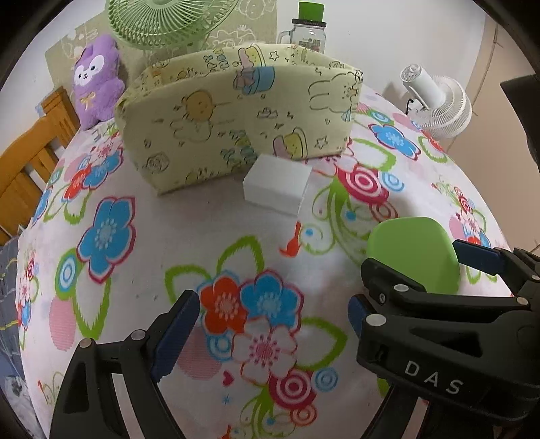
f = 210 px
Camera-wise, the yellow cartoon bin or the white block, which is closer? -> yellow cartoon bin
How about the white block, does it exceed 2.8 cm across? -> yes
